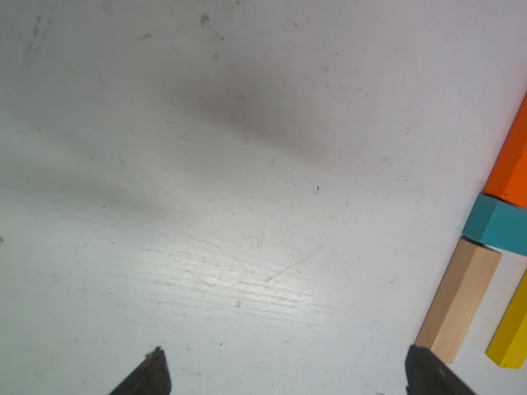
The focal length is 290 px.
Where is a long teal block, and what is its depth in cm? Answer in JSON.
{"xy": [499, 227], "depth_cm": 19.2}
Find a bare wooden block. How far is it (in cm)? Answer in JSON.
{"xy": [474, 262], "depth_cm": 19.5}
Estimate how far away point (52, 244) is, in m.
0.128
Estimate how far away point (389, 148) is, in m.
0.165
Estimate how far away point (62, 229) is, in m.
0.128
